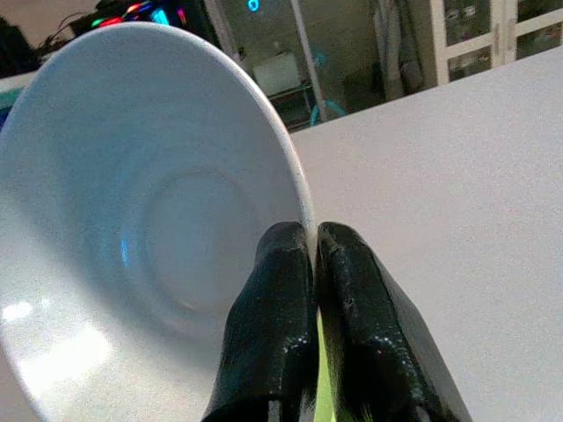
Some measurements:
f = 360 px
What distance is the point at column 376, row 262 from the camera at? About 7.5 cm from the camera.
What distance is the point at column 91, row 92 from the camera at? About 13.0 cm from the camera.
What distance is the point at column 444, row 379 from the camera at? About 6.0 cm from the camera.
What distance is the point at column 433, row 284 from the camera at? About 27.9 cm from the camera.
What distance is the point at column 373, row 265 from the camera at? About 7.1 cm from the camera.
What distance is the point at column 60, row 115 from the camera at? About 13.5 cm from the camera.
